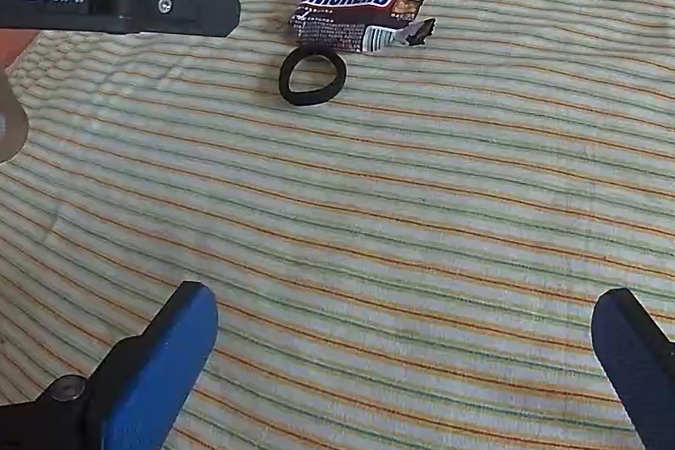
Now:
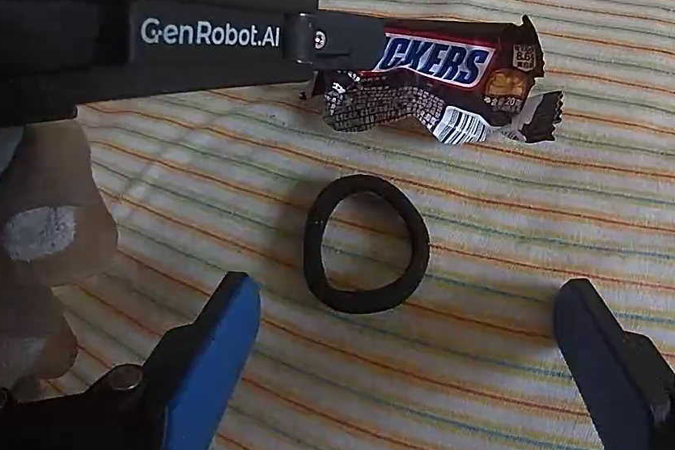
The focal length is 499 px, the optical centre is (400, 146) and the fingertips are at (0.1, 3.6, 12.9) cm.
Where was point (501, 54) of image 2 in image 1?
out of view
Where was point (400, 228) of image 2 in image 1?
[332, 70]
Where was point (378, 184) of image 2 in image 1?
[319, 48]
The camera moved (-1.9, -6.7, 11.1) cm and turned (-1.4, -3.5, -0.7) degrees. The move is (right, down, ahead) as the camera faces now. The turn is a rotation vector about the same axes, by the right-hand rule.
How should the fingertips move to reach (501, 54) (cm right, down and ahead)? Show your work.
In image 1: out of view, so can't triangulate
Estimated depth: about 14.5 cm
Right of the camera = (x - centre x) * depth / focal length = (501 - 400) * 14.5 / 499 = 2.9 cm
Down from the camera = (y - centre y) * depth / focal length = (54 - 146) * 14.5 / 499 = -2.7 cm
Offset = (right, down, depth) - fingertips = (2.9, -2.7, 14.5) - (0.1, 3.6, 12.9) = (2.8, -6.3, 1.6) cm
Would closing now pinch that exact spot? no
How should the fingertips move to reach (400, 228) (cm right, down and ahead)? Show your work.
In image 1: (332, 70)
Lens distortion: small
Without the rotation = (332, 70) rotated by (1.4, 3.5, 0.7) degrees = (364, 57)
Disparity in y = 57 - 228 = -171 px
Pixels from centre = 57 - 146 = -89 px
Depth = (focal length * move down - pixels from centre * move ahead) / disparity = (499 * (-6.7) - (-89) * 11.1) / (-171) = (-3343.3 - (-987.9)) / (-171) = -2355.4 / (-171) = 13.8 cm
Right of the camera = (x - centre x) * depth / focal length = (400 - 400) * 13.8 / 499 = 0.0 cm
Down from the camera = (y - centre y) * depth / focal length = (228 - 146) * 13.8 / 499 = 2.3 cm
Offset = (right, down, depth) - fingertips = (0.0, 2.3, 13.8) - (0.1, 3.6, 12.9) = (-0.1, -1.3, 0.9) cm
Would closing now pinch that exact spot? maybe
